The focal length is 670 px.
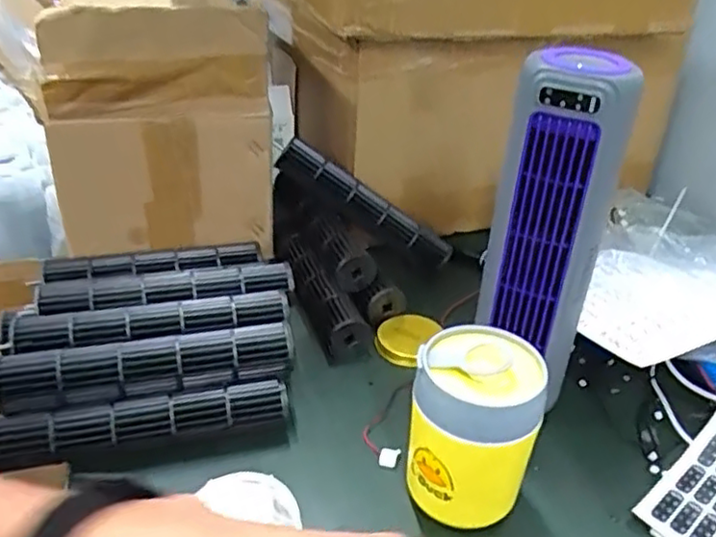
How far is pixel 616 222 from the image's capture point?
850mm

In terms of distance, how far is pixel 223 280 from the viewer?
0.656 meters

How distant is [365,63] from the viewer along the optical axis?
75.2 centimetres

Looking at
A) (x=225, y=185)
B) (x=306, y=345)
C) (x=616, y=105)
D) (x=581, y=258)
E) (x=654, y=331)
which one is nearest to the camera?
(x=616, y=105)

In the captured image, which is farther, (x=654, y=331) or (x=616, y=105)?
(x=654, y=331)

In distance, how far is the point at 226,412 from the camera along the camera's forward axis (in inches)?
22.41

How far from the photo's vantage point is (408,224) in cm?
79.8

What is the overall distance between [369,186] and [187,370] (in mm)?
366

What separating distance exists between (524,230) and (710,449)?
0.872 feet

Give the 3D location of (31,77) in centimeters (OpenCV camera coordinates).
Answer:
(-30.2, -17.7, 62.8)

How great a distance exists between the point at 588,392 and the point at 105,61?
0.564 meters

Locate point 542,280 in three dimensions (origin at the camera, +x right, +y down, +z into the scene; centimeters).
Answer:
(14.9, 1.0, 53.9)

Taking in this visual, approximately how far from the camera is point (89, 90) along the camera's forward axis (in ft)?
2.140

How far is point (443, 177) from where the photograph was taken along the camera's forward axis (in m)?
0.846

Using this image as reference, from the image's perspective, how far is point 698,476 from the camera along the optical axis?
557 millimetres

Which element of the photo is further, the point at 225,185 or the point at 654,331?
the point at 225,185

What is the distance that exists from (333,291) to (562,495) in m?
0.307

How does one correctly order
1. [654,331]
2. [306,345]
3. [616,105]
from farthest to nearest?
[306,345]
[654,331]
[616,105]

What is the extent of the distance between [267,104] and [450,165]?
250mm

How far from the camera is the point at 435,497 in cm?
49.4

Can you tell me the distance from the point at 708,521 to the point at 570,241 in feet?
0.801

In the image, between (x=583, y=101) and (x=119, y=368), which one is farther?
(x=119, y=368)

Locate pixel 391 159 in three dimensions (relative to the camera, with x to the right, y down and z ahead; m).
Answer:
(0.041, -0.133, 0.814)
